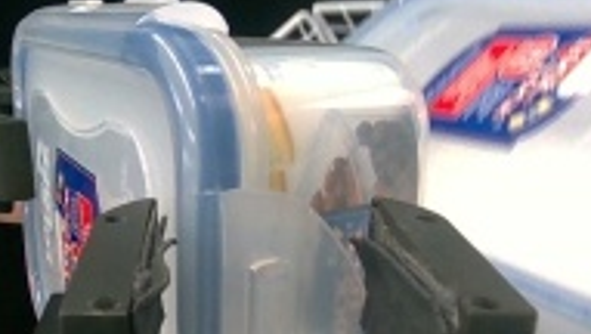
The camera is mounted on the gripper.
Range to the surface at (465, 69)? 0.234 m.
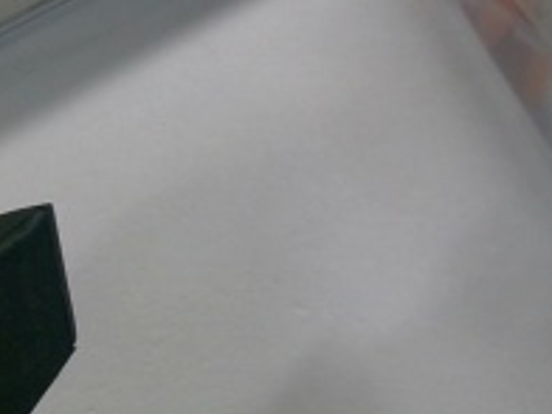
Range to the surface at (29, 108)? 0.201 m.
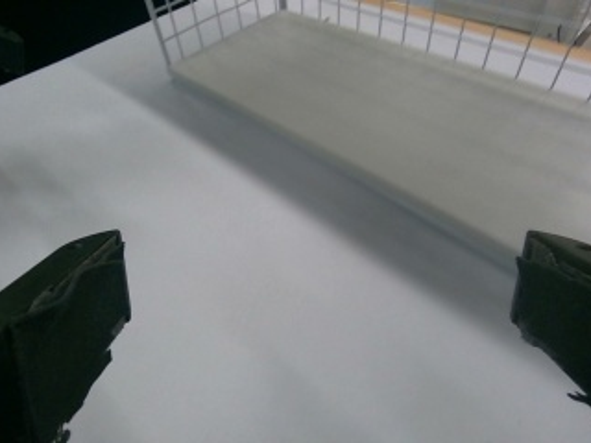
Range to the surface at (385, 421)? 0.176 m.
